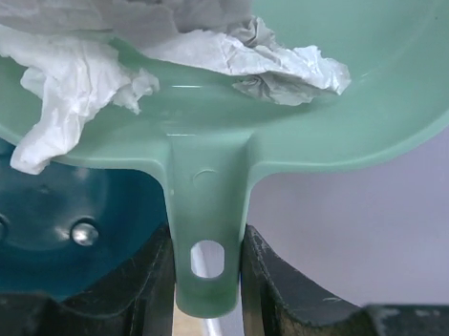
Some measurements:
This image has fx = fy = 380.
[request] Camera distance of the teal dustpan? Say it as you would aloud.
[reply] Eleven centimetres
[request] Quick one: depth of the dustpan handle? Say it as you would aloud.
[reply] Eleven centimetres
